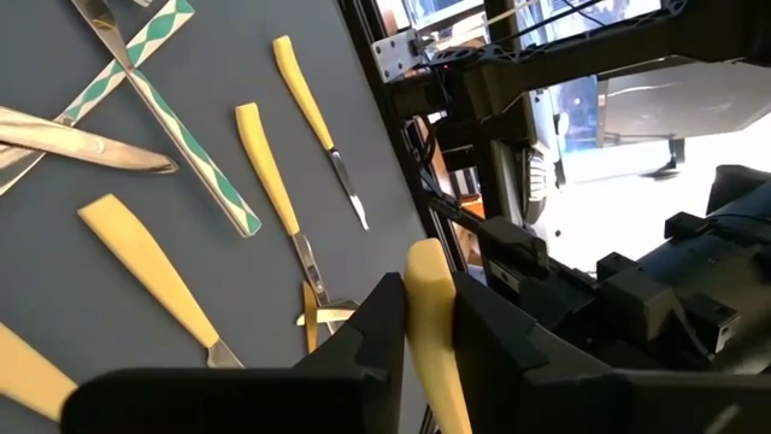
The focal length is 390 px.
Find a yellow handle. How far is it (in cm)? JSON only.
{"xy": [105, 215], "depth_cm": 20.3}
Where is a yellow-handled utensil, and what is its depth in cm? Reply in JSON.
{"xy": [36, 385], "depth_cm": 17.1}
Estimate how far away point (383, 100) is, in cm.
50.9
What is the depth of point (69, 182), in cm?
19.7
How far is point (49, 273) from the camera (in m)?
0.186
